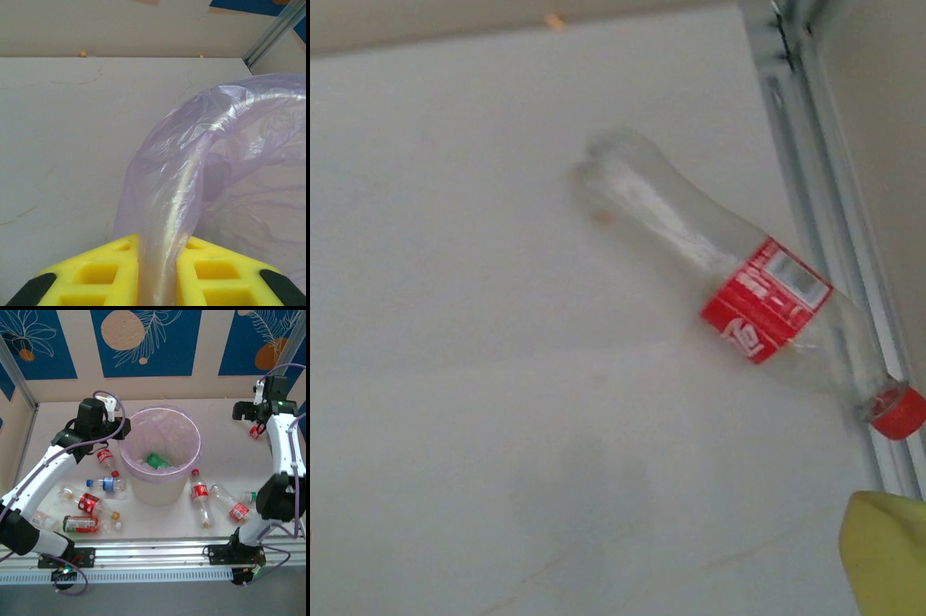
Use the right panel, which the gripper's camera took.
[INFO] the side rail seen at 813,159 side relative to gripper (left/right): right
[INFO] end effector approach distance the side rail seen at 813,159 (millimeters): 332
